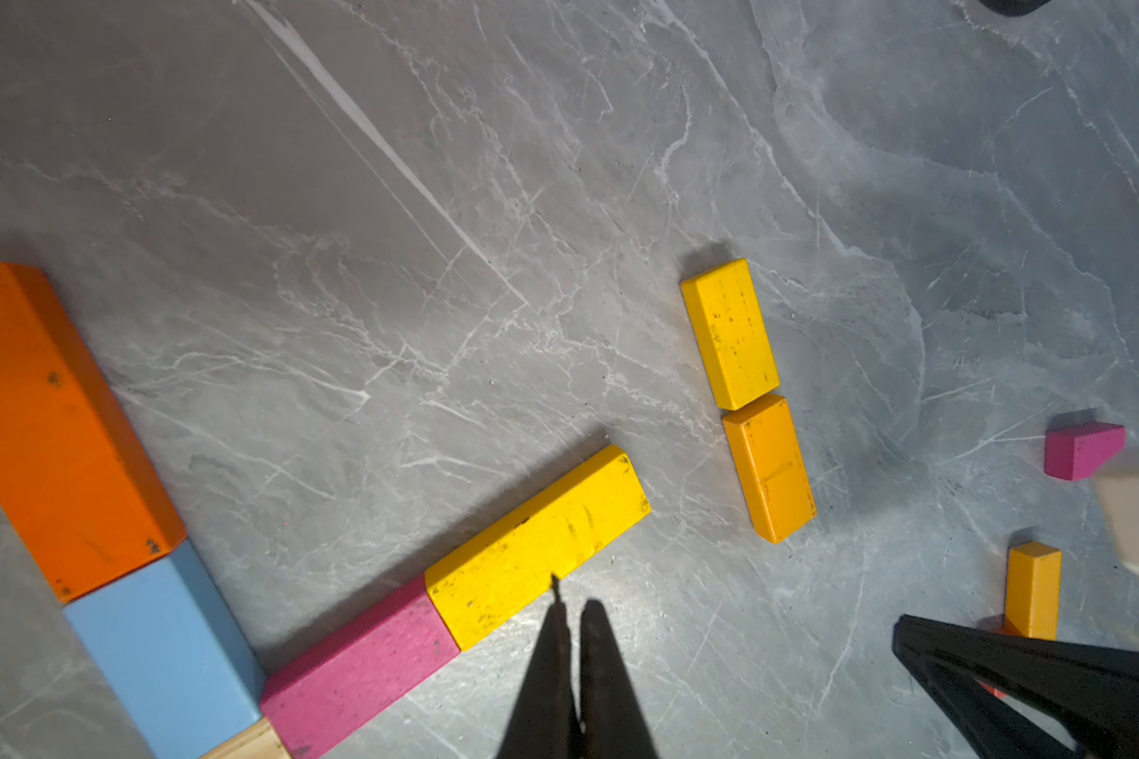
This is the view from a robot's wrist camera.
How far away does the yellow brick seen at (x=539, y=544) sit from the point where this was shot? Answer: 18.9 cm
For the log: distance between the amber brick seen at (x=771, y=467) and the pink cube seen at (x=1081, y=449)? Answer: 26.0 cm
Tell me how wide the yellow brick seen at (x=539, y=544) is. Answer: 3.2 cm
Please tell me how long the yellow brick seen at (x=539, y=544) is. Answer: 9.1 cm
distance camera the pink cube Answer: 31.6 cm
